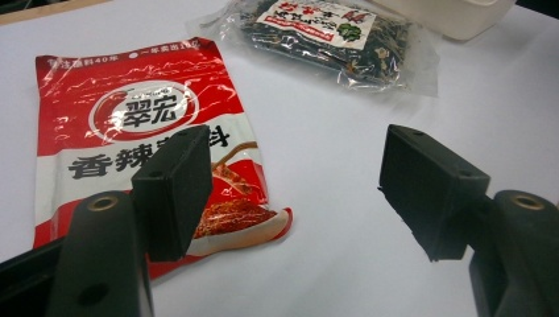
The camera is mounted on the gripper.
Q: Is point (375, 140) nearer to the point the photo was taken from than point (375, 206)?
A: no
Q: Is point (534, 138) nearer to the point the photo was taken from than point (343, 173)?
A: no
Q: Is point (376, 27) nearer to the point the photo was taken from than point (423, 266)?
A: no
Q: Is point (228, 292) nearer than 3 inches to the camera or not?
A: no
Q: Please compute the straight-line distance between point (423, 266) and point (375, 140).
A: about 4.3 inches
